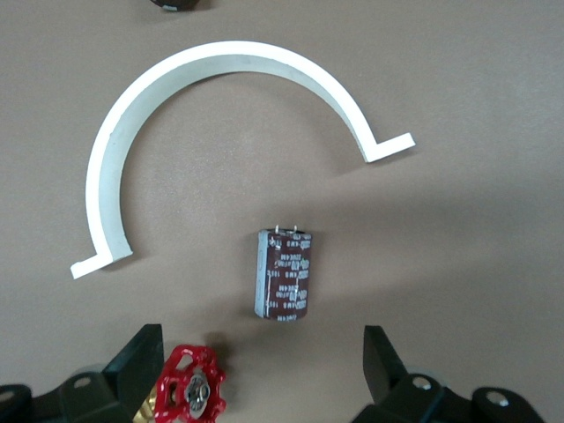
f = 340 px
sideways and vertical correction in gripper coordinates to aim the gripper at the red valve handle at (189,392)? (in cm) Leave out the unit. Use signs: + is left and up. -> (+3.9, -3.1)
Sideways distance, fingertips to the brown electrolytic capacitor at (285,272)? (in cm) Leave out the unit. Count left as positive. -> -1.0
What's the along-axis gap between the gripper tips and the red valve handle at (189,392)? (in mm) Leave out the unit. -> 9
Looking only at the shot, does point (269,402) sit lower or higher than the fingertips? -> lower
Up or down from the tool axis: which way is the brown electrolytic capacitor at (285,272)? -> up
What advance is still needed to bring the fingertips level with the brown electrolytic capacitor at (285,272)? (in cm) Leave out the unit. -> 1.5
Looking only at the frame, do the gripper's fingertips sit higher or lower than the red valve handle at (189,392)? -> higher
